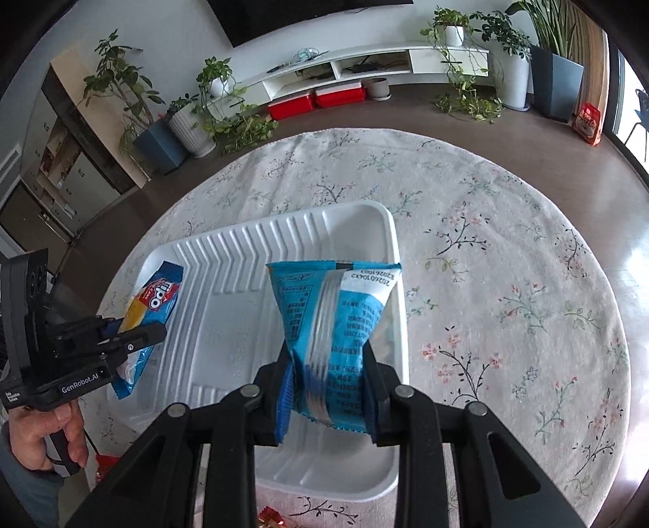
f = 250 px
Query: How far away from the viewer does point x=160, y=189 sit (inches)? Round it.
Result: 72
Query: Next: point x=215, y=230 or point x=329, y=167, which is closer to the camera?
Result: point x=215, y=230
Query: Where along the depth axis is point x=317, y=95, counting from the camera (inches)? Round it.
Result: 57
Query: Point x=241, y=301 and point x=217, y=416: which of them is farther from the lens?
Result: point x=241, y=301
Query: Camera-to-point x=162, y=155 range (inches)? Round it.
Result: 68
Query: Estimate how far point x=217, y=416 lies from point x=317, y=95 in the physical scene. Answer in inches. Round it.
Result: 77
